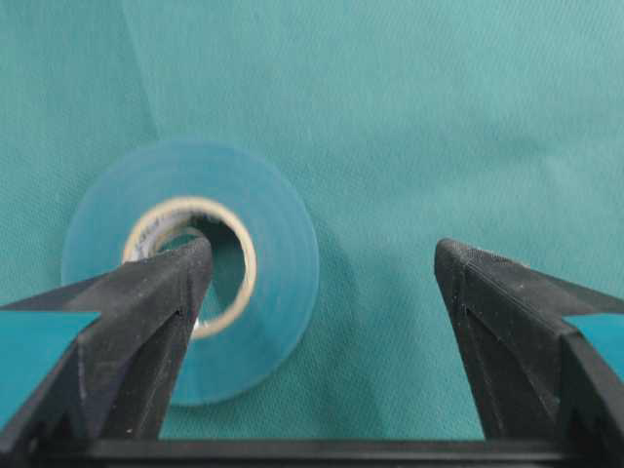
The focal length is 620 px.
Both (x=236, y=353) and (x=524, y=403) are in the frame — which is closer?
(x=524, y=403)

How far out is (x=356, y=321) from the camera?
0.595 ft

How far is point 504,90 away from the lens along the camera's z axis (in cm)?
18.7

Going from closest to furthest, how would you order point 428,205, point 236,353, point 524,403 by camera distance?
point 524,403
point 236,353
point 428,205

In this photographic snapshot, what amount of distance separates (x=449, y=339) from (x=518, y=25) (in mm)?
97

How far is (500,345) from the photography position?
0.442ft

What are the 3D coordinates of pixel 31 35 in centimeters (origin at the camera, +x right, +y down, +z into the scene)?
(-8.7, -6.2, 19.9)

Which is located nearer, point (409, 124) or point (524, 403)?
point (524, 403)

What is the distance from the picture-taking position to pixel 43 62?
197mm

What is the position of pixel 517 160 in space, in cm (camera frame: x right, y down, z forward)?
(6.3, -2.0, 18.4)

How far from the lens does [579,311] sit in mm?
107

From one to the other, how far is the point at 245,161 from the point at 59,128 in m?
0.07

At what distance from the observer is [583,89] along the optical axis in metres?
0.19

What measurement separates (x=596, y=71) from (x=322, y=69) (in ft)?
0.27

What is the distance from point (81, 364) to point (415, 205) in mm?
115

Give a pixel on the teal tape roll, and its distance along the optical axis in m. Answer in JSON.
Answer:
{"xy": [282, 268], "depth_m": 0.166}

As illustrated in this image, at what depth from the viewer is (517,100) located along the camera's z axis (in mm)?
187

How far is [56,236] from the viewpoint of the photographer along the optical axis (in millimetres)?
190
